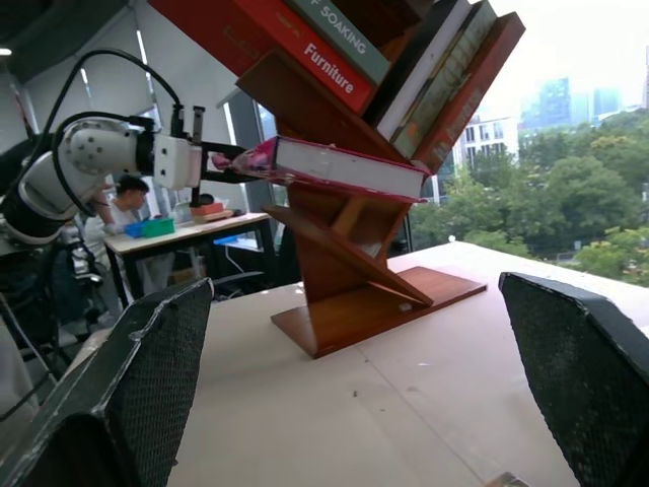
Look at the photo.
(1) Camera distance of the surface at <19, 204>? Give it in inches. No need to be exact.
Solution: About 17 in.
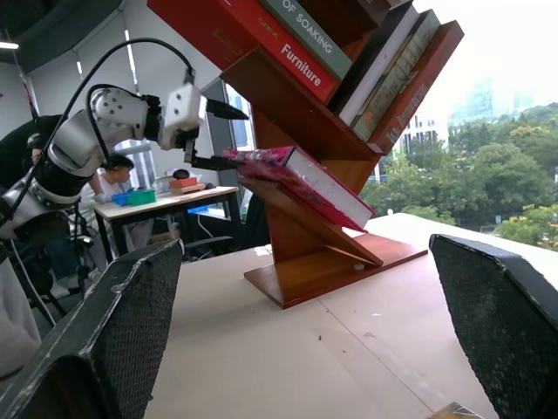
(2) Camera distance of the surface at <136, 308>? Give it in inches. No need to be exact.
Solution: About 3 in.
